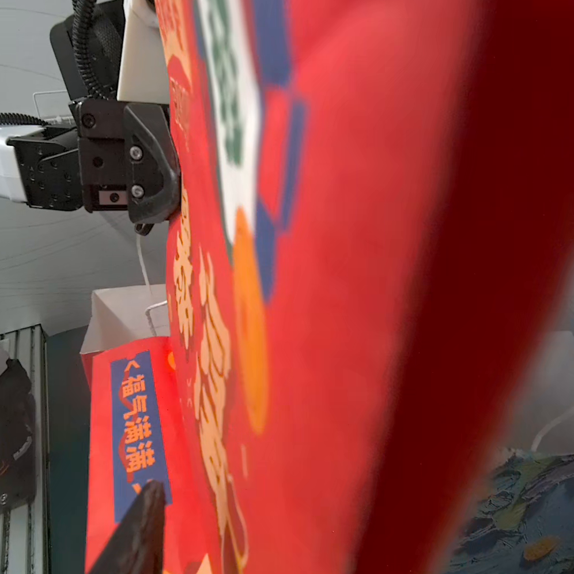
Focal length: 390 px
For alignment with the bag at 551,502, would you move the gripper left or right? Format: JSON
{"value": "right"}
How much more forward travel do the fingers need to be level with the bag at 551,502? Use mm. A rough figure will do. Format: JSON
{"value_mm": 157}
